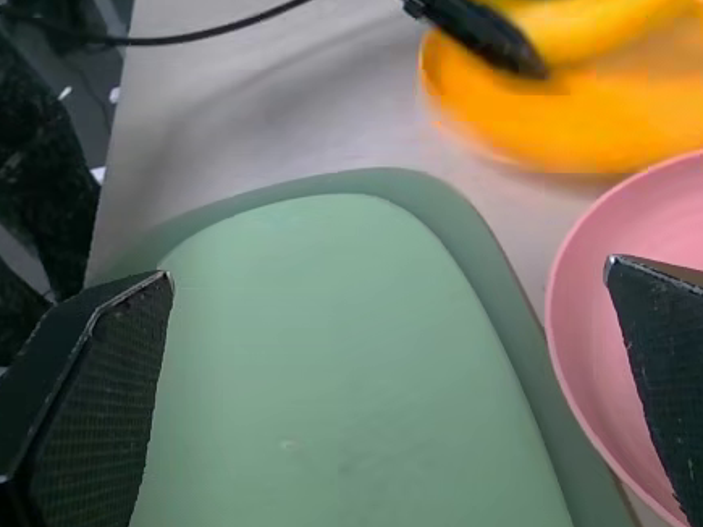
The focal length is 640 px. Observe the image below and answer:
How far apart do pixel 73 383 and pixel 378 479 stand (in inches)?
7.27

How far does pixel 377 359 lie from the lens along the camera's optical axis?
267 mm

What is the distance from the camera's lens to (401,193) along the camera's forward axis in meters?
0.33

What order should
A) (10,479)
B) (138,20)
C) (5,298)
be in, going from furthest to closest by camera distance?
1. (5,298)
2. (138,20)
3. (10,479)

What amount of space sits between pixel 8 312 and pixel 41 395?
0.80 meters

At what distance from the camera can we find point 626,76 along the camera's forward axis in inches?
13.68

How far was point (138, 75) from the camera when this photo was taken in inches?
19.48

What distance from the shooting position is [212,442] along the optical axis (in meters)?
0.26

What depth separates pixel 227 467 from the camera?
0.25 meters

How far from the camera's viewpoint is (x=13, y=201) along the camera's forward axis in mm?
824

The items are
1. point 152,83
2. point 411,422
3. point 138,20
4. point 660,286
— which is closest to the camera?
point 660,286

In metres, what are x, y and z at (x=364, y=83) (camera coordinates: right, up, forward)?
(0.008, 0.117, 0.412)

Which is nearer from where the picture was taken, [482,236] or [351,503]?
[351,503]

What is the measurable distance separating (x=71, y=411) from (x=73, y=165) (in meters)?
0.89

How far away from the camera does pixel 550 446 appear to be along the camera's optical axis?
9.00 inches

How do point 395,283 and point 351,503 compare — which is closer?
point 351,503

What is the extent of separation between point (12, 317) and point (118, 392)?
788 mm

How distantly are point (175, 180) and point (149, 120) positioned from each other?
0.08 meters

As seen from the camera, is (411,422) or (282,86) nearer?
(411,422)

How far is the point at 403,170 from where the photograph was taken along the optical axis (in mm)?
344

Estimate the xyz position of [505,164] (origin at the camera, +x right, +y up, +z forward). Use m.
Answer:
(0.079, 0.051, 0.330)

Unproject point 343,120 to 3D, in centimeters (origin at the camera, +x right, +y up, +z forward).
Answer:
(-0.5, 8.8, 39.0)

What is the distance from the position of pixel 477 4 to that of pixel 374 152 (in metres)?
0.10
